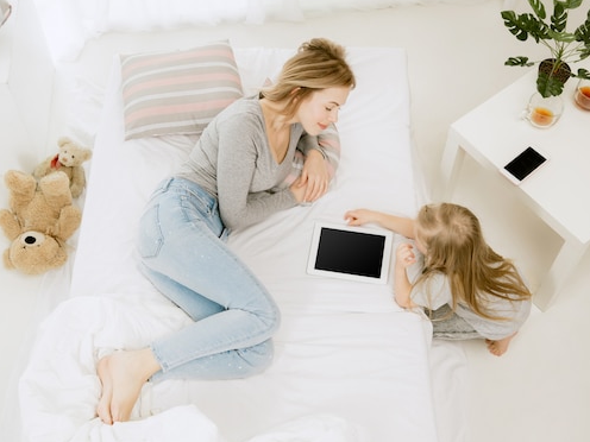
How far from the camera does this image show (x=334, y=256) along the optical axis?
1.90 metres

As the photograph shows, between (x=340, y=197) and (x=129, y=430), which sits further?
(x=340, y=197)

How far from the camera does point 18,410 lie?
6.45 feet

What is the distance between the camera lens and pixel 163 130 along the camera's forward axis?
2074 millimetres

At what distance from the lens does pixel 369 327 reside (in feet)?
5.84

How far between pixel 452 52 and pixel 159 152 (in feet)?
4.69

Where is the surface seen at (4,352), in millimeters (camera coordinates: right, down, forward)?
(-920, 416, 2147)

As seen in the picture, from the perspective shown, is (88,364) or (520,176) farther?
(520,176)

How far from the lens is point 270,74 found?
2.29 m

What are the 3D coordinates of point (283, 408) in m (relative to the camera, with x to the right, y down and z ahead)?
(-0.03, 0.45, 1.65)

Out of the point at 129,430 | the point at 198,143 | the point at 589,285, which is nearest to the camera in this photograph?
the point at 129,430

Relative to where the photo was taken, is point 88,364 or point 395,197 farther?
point 395,197

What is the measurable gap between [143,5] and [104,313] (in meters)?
1.63

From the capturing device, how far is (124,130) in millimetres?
2122

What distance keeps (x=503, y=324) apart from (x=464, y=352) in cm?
23

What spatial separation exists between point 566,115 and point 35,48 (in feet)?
6.17

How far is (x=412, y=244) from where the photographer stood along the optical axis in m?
1.92

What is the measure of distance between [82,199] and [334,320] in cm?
109

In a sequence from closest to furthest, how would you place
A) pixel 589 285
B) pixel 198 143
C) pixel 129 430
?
pixel 129 430 → pixel 198 143 → pixel 589 285

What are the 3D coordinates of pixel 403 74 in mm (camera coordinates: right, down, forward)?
(357, -483, 2265)

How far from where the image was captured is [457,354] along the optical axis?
208 centimetres

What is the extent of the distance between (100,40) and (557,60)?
1853mm

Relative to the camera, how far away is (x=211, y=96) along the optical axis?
207cm
